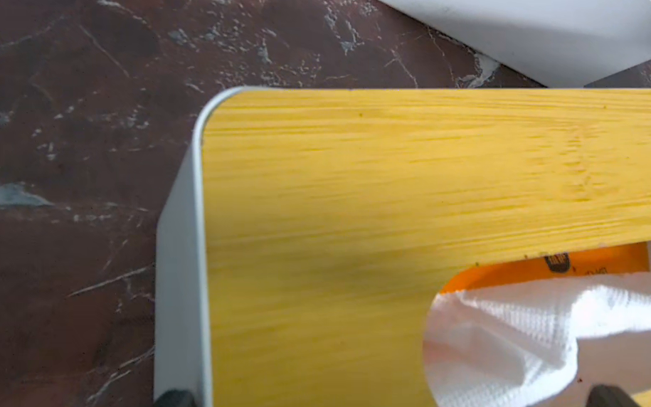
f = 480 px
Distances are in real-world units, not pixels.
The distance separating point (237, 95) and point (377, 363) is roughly 2.5 inches.
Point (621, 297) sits 5.5 inches from the camera.
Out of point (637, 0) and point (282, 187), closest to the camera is point (282, 187).
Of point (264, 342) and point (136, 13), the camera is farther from point (136, 13).
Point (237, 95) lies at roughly 4.4 inches from the camera.
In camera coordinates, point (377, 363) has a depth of 4.3 inches.
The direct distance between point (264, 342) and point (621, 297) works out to 4.2 inches.
